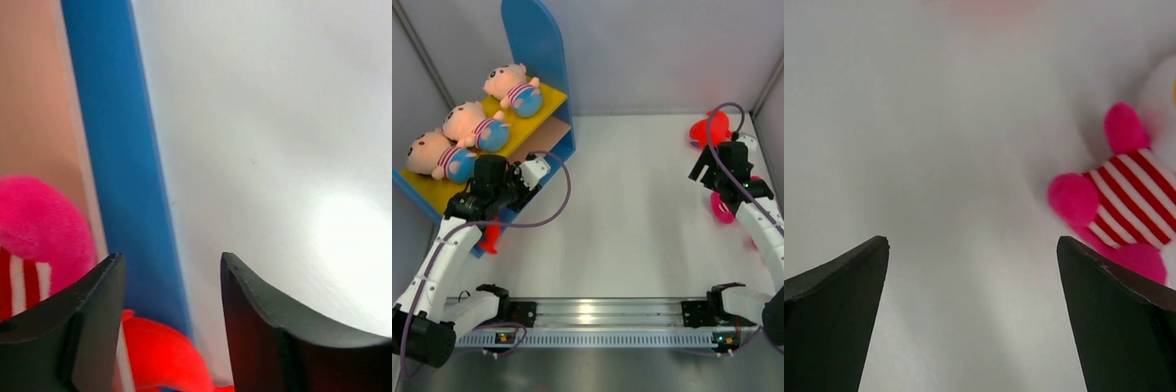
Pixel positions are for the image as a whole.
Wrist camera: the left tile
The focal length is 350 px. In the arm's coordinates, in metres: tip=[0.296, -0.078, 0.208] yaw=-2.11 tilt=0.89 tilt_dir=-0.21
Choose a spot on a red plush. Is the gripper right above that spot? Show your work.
Red plush: pixel (164, 361)
Going straight down, the gripper lands at: (251, 229)
Error right in the picture ≈ -0.062 m
Error up in the picture ≈ -0.111 m
Picture right, in the arm's axes = (cos(yaw), sin(yaw)) = (cos(-2.11), sin(-2.11)) = (-0.513, -0.858)
Picture up, in the arm's axes = (-sin(yaw), cos(yaw)) = (0.858, -0.513)
Move = error right × picture right + error up × picture up = -0.062 × (-0.513, -0.858) + (-0.111) × (0.858, -0.513) = (-0.063, 0.110) m
New position = tip + move = (0.296, -0.078) + (-0.063, 0.110) = (0.233, 0.032) m
Length of the move = √((-0.063)² + 0.110²) = 0.127 m
Lined up (within 0.02 m)? 0.127 ≥ 0.02, so no
